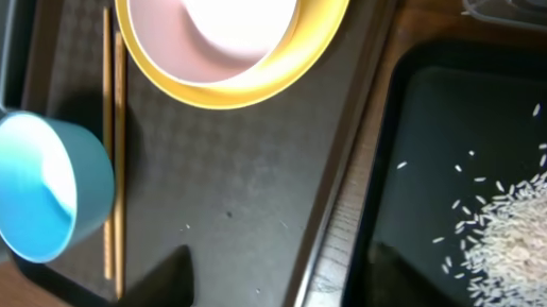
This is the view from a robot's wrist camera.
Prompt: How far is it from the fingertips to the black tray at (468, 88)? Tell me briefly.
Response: My estimate: 0.184 m.

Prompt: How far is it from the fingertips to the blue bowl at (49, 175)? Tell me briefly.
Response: My estimate: 0.321 m.

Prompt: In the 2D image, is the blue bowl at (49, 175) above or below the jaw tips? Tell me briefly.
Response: In the 2D image, the blue bowl at (49, 175) is above the jaw tips.

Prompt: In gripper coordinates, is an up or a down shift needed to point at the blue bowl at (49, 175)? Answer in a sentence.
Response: Go down.

